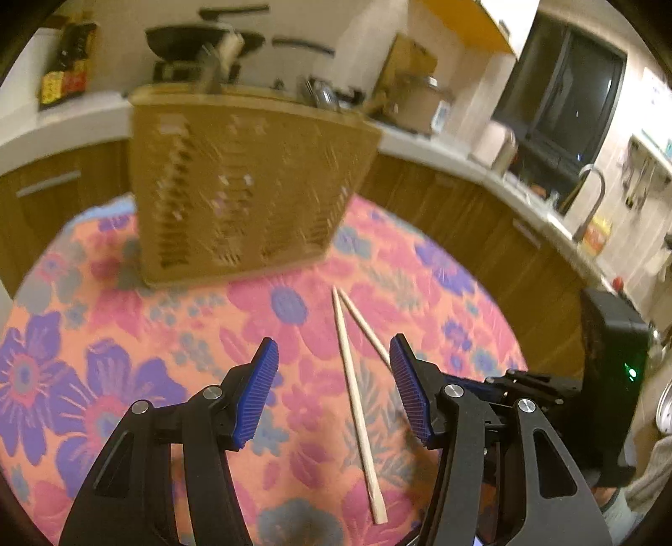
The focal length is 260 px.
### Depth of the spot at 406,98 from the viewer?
79.2cm.

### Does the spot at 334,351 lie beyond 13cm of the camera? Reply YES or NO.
YES.

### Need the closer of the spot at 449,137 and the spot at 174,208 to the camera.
The spot at 174,208.

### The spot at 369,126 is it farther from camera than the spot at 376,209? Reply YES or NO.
NO.

